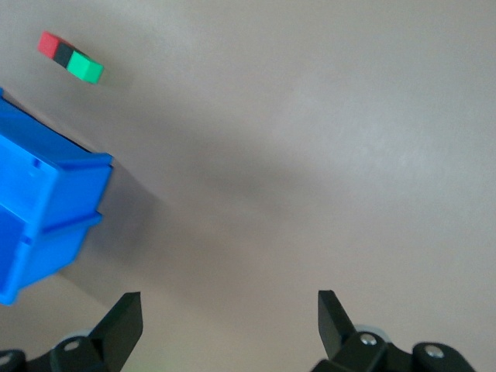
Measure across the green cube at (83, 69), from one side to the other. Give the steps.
Physical size ≈ 3.9 cm
Edges: (79, 77), (90, 58)
Apparent size = √((90 - 79)² + (77 - 58)²) = 22 px
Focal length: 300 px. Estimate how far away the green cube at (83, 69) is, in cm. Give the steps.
Distance from the camera = focal length × physical size / apparent size = 300 × 3.9 / 22 = 53.2 cm
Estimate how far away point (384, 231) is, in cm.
46.5
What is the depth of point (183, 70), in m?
0.51
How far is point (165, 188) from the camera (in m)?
0.54
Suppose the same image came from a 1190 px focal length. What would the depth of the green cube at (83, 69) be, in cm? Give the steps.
Distance from the camera = focal length × physical size / apparent size = 1190 × 3.9 / 22 = 211.0 cm
